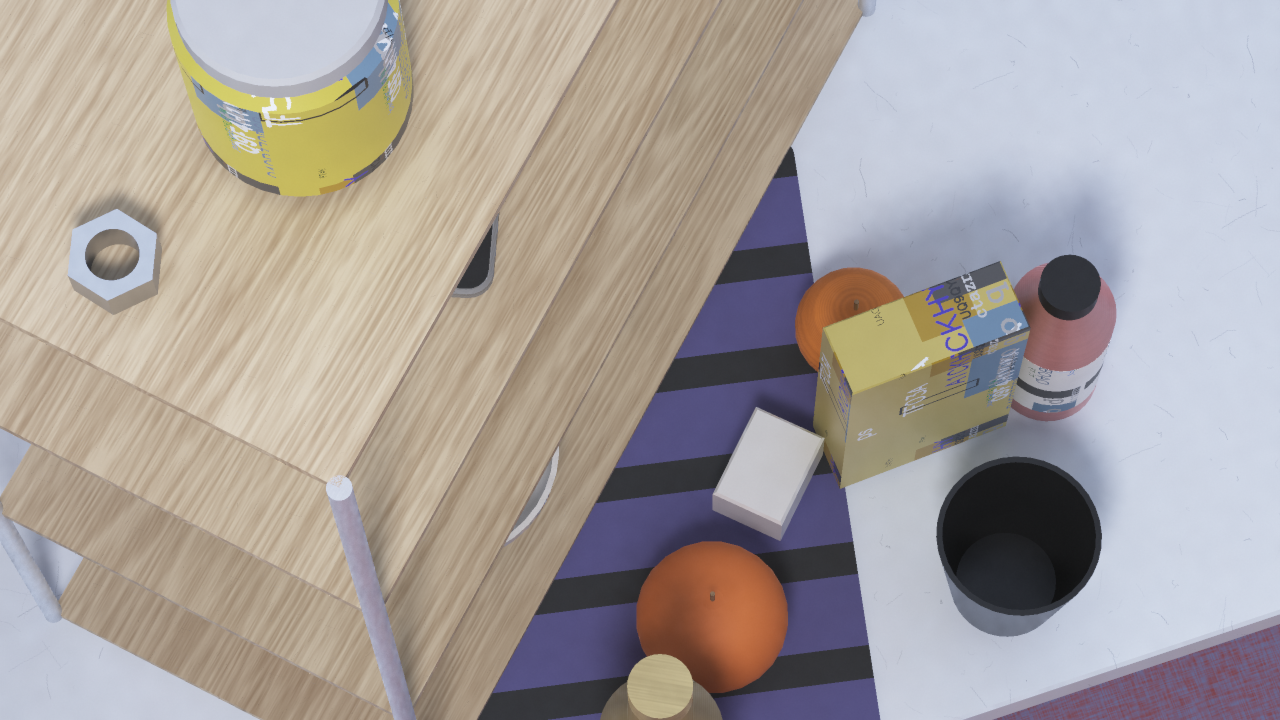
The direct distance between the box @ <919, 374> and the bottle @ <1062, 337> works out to 0.1 m.
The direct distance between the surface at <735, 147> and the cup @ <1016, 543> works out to 0.3 m.
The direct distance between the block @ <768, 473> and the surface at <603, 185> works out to 0.4 m.
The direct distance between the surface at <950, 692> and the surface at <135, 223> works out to 0.7 m.
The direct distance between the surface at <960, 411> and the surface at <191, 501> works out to 0.5 m.
